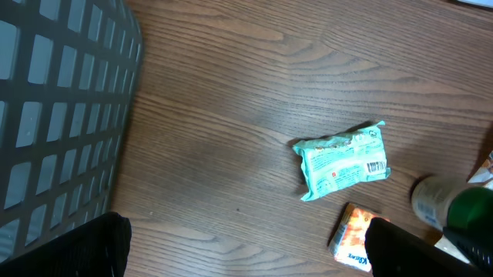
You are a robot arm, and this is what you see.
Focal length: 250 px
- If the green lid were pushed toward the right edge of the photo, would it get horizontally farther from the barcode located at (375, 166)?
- yes
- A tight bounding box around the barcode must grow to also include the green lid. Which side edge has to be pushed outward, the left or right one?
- right
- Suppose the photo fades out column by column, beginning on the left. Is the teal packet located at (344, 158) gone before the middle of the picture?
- no
